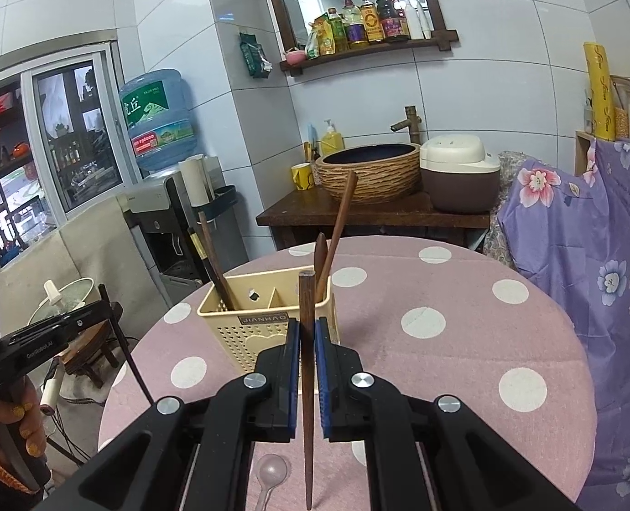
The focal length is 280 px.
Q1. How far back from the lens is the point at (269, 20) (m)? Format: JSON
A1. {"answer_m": 0.962}

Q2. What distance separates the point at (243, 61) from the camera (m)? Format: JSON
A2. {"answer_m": 0.872}

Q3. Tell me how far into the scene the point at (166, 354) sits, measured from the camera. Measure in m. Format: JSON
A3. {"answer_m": 0.447}

